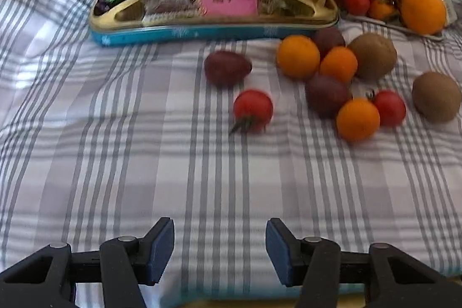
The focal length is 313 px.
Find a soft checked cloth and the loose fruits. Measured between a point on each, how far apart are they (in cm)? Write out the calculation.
Soft checked cloth: at (94, 172), depth ≈ 24.4 cm
Loose fruits: at (339, 84), depth ≈ 26.3 cm
Offset across the image ≈ 22.5 cm
Depth offset = 26.3 - 24.4 = 1.9 cm
Straight-line distance = sqrt(offset across the image^2 + depth offset^2) = sqrt(22.5^2 + 1.9^2) = 22.6 cm
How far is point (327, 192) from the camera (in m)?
0.239
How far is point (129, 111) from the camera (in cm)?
27.7
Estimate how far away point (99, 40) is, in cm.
32.7
